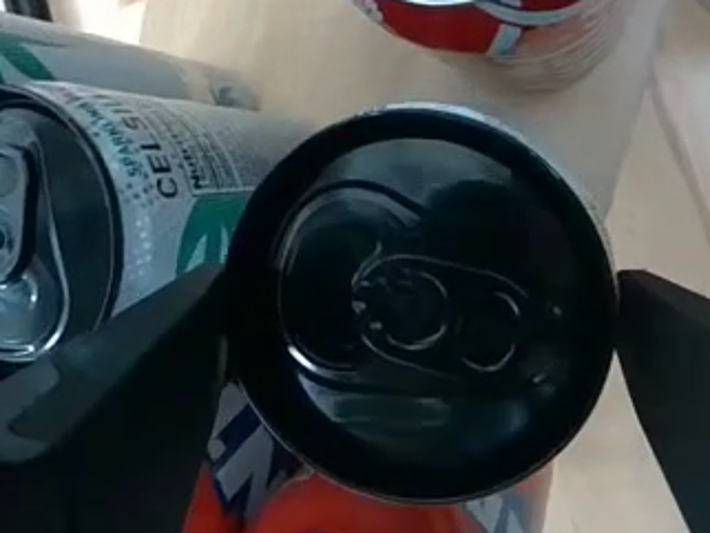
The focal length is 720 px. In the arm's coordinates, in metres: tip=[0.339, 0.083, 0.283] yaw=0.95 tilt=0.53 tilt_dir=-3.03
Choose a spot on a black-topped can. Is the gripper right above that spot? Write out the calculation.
Black-topped can: at (423, 284)
Where the gripper would land: (424, 297)
Offset right in the image ≈ 0.003 m
Offset up in the image ≈ 0.004 m
Image right, in the arm's axes = (cos(yaw), sin(yaw)) = (cos(0.95), sin(0.95)) = (0.582, 0.813)
Image up, in the arm's axes = (-sin(yaw), cos(yaw)) = (-0.813, 0.582)
Move = offset right × image right + offset up × image up = 0.003 × (0.582, 0.813) + 0.004 × (-0.813, 0.582) = (-0.002, 0.005) m
Target = tip + move = (0.339, 0.083) + (-0.002, 0.005) = (0.337, 0.088) m
Distance to move = √((-0.002)² + 0.005²) = 0.005 m
Lined up (within 0.02 m)? 0.005 < 0.02, so yes
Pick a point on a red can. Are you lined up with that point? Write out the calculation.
Red can: at (481, 531)
Where the gripper would land: (424, 297)
Offset right in the image ≈ -0.001 m
Offset up in the image ≈ -0.056 m
Image right, in the arm's axes = (cos(yaw), sin(yaw)) = (cos(0.95), sin(0.95)) = (0.582, 0.813)
Image up, in the arm's axes = (-sin(yaw), cos(yaw)) = (-0.813, 0.582)
Move = offset right × image right + offset up × image up = -0.001 × (0.582, 0.813) + (-0.056) × (-0.813, 0.582) = (0.045, -0.033) m
Target = tip + move = (0.339, 0.083) + (0.045, -0.033) = (0.384, 0.050) m
Distance to move = √(0.045² + (-0.033)²) = 0.056 m
Lined up (within 0.02 m)? 0.056 ≥ 0.02, so no
